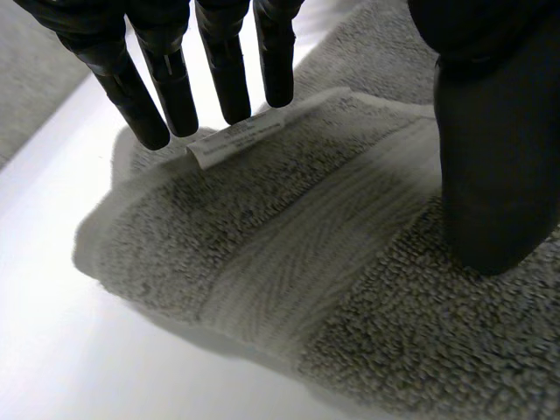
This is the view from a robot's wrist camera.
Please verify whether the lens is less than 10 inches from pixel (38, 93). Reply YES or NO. NO
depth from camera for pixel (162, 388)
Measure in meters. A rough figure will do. around 0.18 meters
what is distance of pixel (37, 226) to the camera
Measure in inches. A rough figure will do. around 14 inches
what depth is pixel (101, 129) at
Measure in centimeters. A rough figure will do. around 44 centimeters
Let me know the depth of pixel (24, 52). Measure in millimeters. around 524 millimeters
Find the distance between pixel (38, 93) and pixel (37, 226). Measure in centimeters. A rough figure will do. around 31 centimeters
